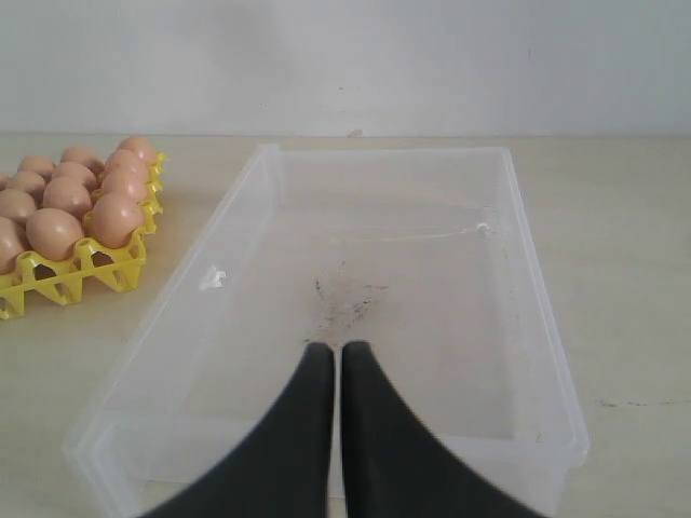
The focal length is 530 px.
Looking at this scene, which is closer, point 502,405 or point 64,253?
point 502,405

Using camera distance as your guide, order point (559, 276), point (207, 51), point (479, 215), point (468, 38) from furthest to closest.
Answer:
point (207, 51) > point (468, 38) > point (479, 215) > point (559, 276)

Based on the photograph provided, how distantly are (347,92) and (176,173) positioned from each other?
23.8 cm

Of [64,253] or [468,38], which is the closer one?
[64,253]

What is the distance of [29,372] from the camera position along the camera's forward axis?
0.396 metres

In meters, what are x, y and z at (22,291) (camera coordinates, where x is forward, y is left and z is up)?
(0.450, 0.269, -0.047)

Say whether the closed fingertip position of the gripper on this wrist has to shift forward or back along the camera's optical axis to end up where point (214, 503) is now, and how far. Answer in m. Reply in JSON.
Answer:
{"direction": "back", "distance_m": 0.058}

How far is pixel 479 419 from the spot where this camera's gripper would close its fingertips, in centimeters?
22.8

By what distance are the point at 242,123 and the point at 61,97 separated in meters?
0.302

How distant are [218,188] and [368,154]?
0.198 metres

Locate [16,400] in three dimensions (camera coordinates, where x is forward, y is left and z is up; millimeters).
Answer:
(373, 227, -115)

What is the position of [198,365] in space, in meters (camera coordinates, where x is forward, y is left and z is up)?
(0.380, 0.103, -0.092)

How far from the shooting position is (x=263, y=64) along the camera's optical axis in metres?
0.680

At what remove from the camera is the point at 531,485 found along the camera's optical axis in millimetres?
252

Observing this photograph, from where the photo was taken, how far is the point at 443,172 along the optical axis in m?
0.525

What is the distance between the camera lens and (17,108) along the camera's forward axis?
0.853 m

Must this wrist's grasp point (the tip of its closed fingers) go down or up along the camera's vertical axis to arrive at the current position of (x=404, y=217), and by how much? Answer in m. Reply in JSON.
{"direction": "up", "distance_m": 0.050}

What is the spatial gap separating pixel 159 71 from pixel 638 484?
705 millimetres

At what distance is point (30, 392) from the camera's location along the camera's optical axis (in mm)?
378

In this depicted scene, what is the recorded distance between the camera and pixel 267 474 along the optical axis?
0.227 ft

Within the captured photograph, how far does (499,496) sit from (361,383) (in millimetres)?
35

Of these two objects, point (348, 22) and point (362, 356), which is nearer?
point (362, 356)

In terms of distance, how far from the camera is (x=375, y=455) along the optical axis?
75 mm

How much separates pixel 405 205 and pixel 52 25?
57.0cm

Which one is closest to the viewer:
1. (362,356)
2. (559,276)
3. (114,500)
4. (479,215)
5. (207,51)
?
(362,356)

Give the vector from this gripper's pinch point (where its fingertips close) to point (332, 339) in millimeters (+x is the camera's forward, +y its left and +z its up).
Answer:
(268, 8, -44)

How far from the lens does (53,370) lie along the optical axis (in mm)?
394
